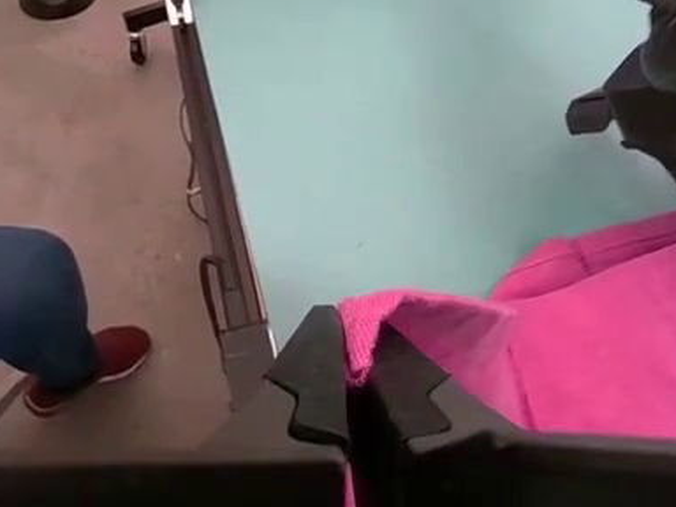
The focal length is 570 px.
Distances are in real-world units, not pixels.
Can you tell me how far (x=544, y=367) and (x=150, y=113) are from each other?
1129 millimetres

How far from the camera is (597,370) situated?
0.32m

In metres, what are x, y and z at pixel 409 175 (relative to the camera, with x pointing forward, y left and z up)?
(0.399, -0.048, 0.055)

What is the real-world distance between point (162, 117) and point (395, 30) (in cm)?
89.2

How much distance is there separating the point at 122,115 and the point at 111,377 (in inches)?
24.13

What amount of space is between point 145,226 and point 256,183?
80.1 centimetres

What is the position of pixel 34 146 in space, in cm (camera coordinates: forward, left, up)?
(117.7, 67.0, 23.5)

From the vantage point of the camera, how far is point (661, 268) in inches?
13.87

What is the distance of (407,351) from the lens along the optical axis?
0.08 meters

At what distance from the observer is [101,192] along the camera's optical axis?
3.723 feet

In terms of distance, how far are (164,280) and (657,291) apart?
877 mm

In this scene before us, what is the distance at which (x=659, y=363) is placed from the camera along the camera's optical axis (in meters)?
0.33

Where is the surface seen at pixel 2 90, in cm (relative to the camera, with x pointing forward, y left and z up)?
(124.6, 79.3, 38.5)

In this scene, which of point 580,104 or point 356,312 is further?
point 580,104

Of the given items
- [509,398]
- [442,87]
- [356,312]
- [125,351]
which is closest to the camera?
[356,312]

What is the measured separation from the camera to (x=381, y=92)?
0.44m

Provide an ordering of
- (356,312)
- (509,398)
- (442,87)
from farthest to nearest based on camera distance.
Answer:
(442,87)
(509,398)
(356,312)

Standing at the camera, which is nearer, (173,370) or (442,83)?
(442,83)

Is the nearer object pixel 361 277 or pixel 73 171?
pixel 361 277

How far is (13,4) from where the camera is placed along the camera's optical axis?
138.7cm

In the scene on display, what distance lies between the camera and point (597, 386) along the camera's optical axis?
0.32m

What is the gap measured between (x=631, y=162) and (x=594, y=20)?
0.495ft

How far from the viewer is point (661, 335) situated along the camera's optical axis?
13.12 inches
